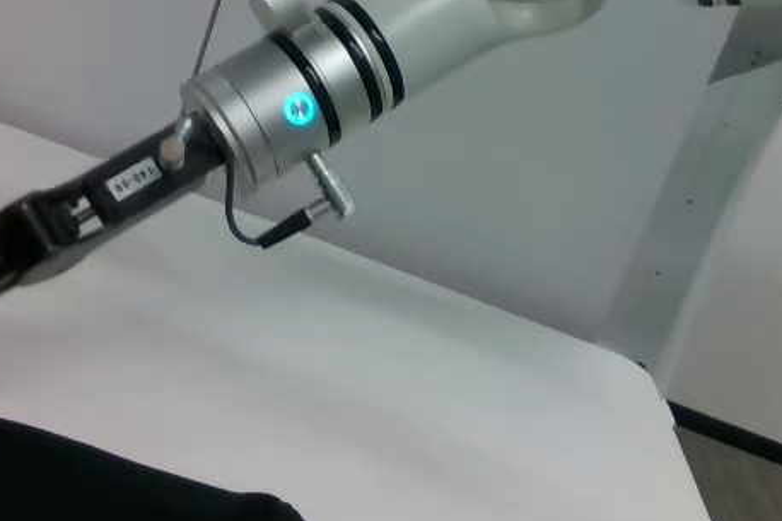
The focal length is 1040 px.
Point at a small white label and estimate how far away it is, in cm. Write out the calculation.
Location: (140, 173)
Opposite edges: (111, 192), (157, 165)
Size in pixels = √((157 - 111)² + (192 - 165)²) = 53 px
Physical size ≈ 2.3 cm
Depth = focal length × physical size / size in pixels = 1040 × 2.3 / 53 = 45.1 cm
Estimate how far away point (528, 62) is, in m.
0.805
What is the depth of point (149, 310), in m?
0.605
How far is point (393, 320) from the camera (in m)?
0.722
